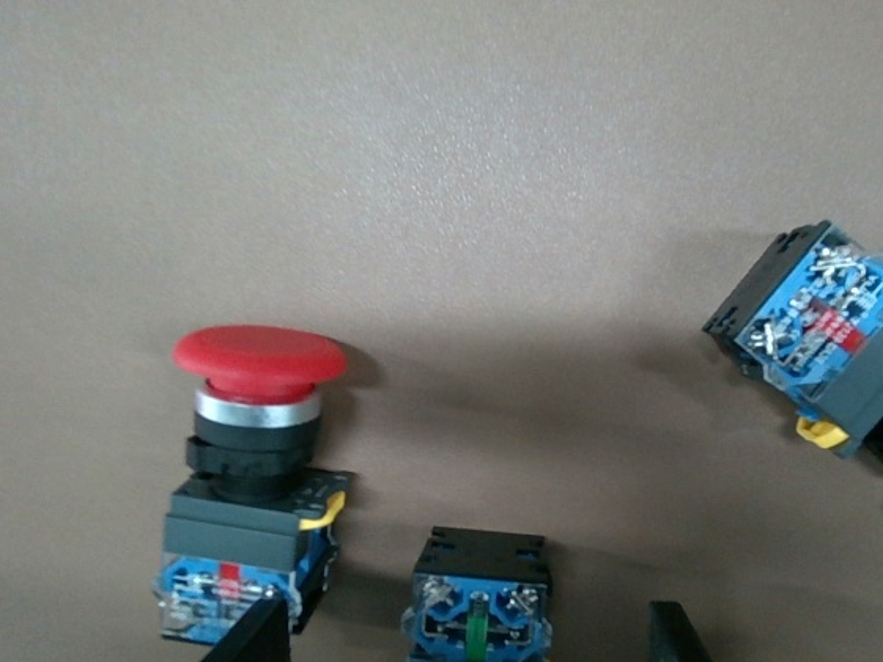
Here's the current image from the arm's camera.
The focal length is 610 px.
The hand-frame displacement from the fingertips to the blocky red-capped button is 5 centimeters left, 7 centimeters up and 2 centimeters back.
